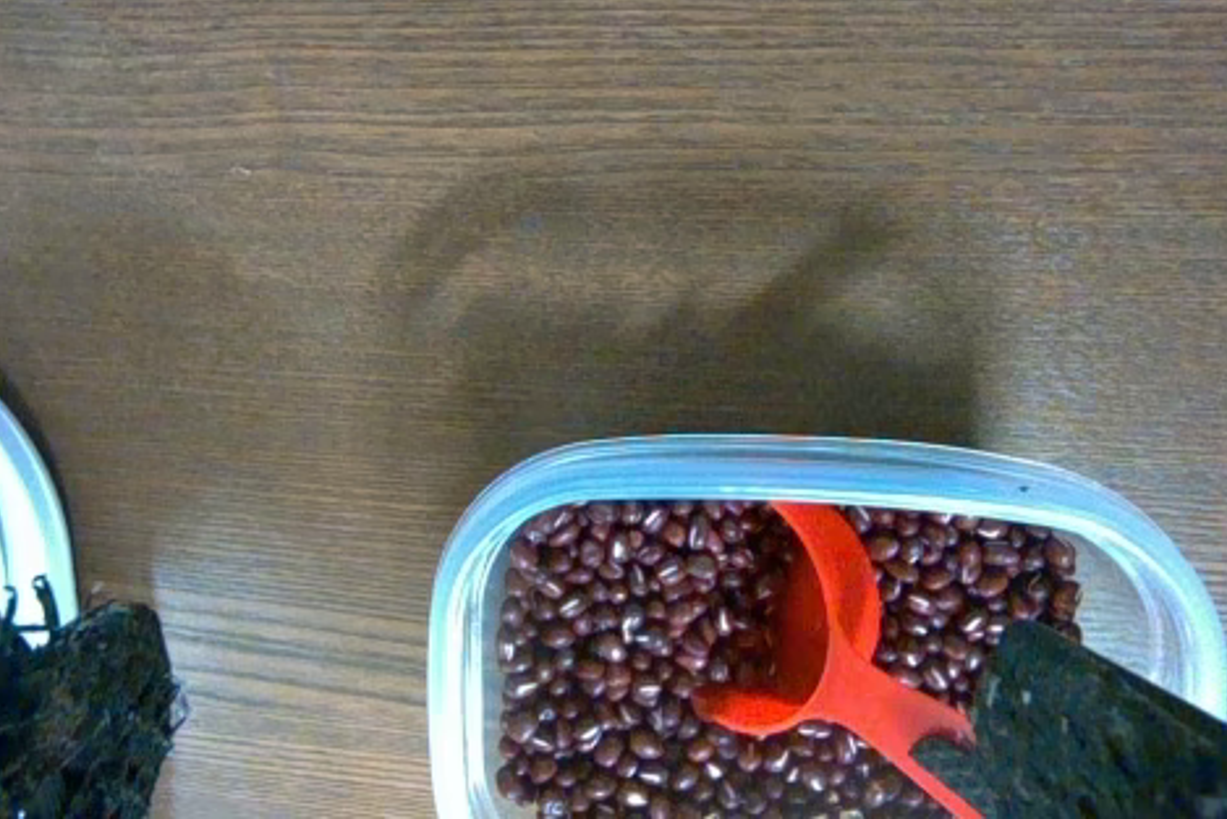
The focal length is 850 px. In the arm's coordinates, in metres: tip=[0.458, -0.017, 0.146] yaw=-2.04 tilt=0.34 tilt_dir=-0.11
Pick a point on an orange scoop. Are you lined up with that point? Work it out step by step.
Orange scoop: pixel (830, 686)
Where the gripper would land: (636, 473)
Gap right in the image ≈ 0.041 m
Gap up in the image ≈ -0.049 m
Image right, in the arm's axes = (cos(yaw), sin(yaw)) = (cos(-2.04), sin(-2.04)) = (-0.452, -0.892)
Image up, in the arm's axes = (-sin(yaw), cos(yaw)) = (0.892, -0.452)
Move = gap right * image right + gap up * image up = 0.041 * (-0.452, -0.892) + (-0.049) * (0.892, -0.452) = (-0.062, -0.014) m
Goal = tip + move = (0.458, -0.017) + (-0.062, -0.014) = (0.396, -0.031) m
Distance to move = sqrt((-0.062)^2 + (-0.014)^2) = 0.064 m
Lined up (within 0.02 m)? 0.064 >= 0.02, so no
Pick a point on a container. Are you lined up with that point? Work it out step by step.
Container: pixel (1149, 621)
Where the gripper would land: (636, 473)
Gap right in the image ≈ 0.103 m
Gap up in the image ≈ -0.029 m
Image right, in the arm's axes = (cos(yaw), sin(yaw)) = (cos(-2.04), sin(-2.04)) = (-0.452, -0.892)
Image up, in the arm's axes = (-sin(yaw), cos(yaw)) = (0.892, -0.452)
Move = gap right * image right + gap up * image up = 0.103 * (-0.452, -0.892) + (-0.029) * (0.892, -0.452) = (-0.072, -0.079) m
Goal = tip + move = (0.458, -0.017) + (-0.072, -0.079) = (0.386, -0.096) m
Distance to move = sqrt((-0.072)^2 + (-0.079)^2) = 0.107 m
Lined up (within 0.02 m)? 0.107 >= 0.02, so no
